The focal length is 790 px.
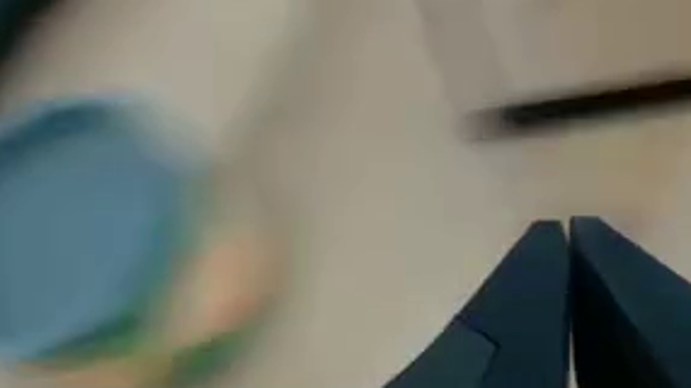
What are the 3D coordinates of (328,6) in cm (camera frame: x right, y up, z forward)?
(-0.5, 6.4, 26.7)

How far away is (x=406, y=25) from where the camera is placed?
0.25m

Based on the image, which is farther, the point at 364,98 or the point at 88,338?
the point at 364,98

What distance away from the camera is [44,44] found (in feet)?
0.97

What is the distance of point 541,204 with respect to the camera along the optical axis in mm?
217

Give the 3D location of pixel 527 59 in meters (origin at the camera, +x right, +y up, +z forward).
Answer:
(0.056, 0.042, 0.237)

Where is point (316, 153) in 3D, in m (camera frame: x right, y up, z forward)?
(-0.008, 0.013, 0.246)

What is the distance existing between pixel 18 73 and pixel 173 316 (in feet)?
0.46

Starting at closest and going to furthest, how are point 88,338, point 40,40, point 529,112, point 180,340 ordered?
point 88,338, point 180,340, point 529,112, point 40,40

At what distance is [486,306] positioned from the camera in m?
0.08

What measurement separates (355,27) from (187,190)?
0.10m

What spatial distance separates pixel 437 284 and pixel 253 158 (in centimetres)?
7.3

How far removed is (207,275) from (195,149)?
0.07 m

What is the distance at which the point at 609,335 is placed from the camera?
79 millimetres

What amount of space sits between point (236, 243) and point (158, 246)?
0.123 ft

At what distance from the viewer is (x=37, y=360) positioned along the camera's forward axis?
0.18m

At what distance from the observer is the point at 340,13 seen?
26.4 centimetres

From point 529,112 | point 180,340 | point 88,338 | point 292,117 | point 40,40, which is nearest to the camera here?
point 88,338

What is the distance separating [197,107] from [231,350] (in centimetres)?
8.1

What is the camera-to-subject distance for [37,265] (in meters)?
0.20

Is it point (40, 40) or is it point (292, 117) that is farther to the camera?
point (40, 40)

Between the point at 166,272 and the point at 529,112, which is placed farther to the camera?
the point at 529,112

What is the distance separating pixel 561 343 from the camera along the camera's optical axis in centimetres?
7.0
